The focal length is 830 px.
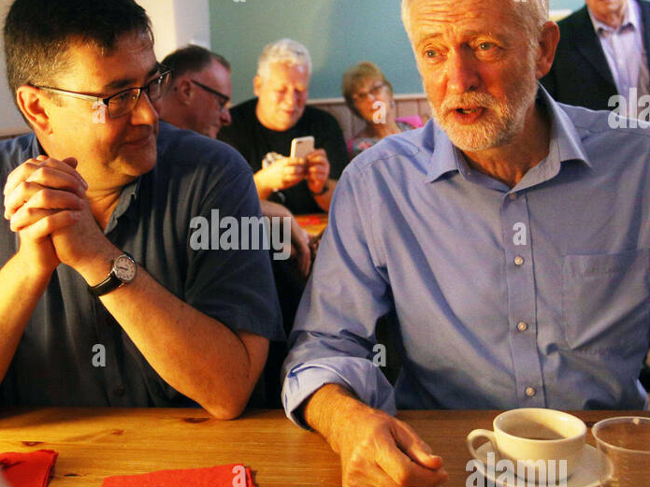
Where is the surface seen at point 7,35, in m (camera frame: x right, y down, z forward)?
(-0.65, -0.42, 1.65)

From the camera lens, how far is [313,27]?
5.31 metres

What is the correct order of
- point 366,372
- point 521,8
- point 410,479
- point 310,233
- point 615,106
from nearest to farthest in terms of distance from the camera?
point 410,479, point 366,372, point 521,8, point 310,233, point 615,106

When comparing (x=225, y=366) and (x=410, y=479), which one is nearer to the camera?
(x=410, y=479)

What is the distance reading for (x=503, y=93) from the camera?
165 cm

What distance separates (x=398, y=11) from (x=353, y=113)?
0.70 meters

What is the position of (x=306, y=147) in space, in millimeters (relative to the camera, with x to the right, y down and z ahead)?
(-82, -401, 3506)

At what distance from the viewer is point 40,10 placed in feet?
5.24

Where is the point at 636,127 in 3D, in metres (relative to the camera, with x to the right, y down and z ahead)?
(0.61, -0.23, 1.72)

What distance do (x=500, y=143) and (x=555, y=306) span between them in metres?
0.33

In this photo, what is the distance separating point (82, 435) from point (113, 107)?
2.07 feet

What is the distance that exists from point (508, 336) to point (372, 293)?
26 cm

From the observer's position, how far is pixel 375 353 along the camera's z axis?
5.36 ft

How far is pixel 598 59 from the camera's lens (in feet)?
14.1

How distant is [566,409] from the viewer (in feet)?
5.05

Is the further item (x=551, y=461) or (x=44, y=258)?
(x=44, y=258)

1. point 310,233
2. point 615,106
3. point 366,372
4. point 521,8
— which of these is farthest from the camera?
point 615,106

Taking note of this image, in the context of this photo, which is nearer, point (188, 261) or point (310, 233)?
point (188, 261)

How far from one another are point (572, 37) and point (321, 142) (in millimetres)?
1348

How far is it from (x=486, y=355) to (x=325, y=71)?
3.97 meters

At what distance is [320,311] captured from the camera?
1585 millimetres

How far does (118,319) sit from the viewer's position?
1426mm

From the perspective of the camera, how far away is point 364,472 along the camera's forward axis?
104 cm
